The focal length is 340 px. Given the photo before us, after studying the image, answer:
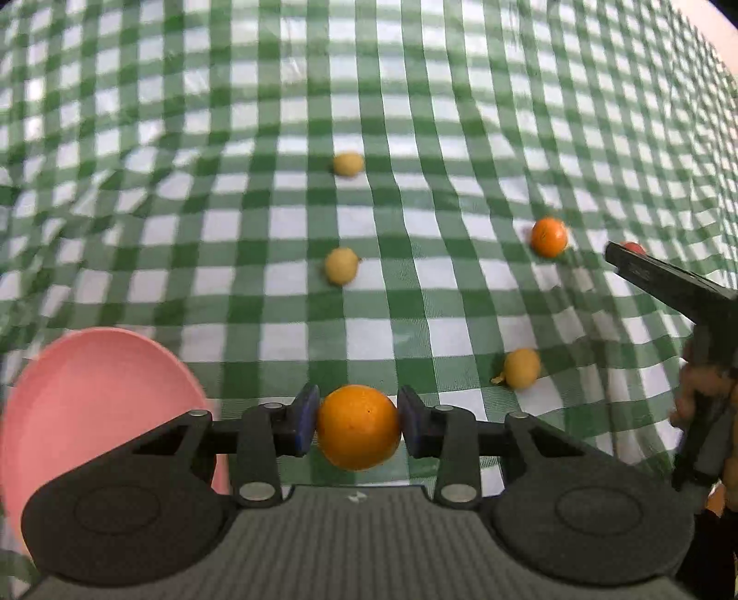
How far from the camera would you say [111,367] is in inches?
7.60

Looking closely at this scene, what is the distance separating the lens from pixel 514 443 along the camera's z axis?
0.079 metres

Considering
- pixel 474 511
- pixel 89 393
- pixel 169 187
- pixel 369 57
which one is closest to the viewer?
pixel 474 511

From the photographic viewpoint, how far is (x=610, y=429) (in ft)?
0.656

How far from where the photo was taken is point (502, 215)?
321 millimetres

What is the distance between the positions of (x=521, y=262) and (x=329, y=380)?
20.6 cm

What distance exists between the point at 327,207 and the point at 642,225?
0.410 metres

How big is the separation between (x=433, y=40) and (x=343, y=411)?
452mm

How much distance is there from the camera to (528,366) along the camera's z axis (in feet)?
0.709

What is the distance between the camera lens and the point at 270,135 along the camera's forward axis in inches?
13.46

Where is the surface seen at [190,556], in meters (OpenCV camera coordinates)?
(-0.026, 0.039, 0.038)

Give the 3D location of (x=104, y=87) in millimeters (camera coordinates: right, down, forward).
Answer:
(-320, -277, 269)

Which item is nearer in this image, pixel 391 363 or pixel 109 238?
pixel 391 363

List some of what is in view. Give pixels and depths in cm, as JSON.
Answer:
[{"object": "pink plate", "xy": [92, 406], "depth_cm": 18.1}]

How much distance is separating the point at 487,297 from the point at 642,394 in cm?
18.3

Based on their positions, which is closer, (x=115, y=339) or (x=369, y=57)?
(x=115, y=339)

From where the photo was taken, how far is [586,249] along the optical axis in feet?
1.022

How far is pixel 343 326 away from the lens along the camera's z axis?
0.244 m
